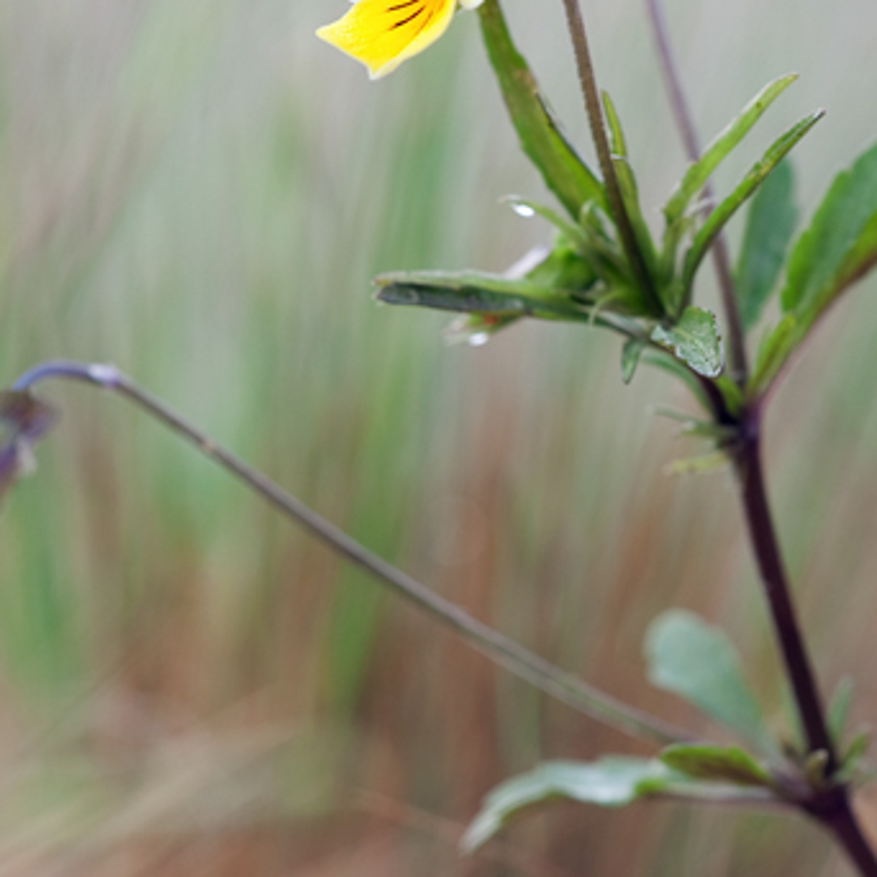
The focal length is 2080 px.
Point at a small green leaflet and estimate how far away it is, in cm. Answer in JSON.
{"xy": [588, 791], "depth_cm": 14.0}
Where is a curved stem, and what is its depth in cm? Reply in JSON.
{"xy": [367, 560], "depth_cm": 14.2}
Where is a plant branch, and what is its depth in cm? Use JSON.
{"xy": [788, 616], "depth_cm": 13.7}
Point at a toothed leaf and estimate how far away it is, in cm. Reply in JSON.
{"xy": [837, 226], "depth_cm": 13.8}
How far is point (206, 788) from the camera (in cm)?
19.5
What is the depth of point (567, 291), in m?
0.13
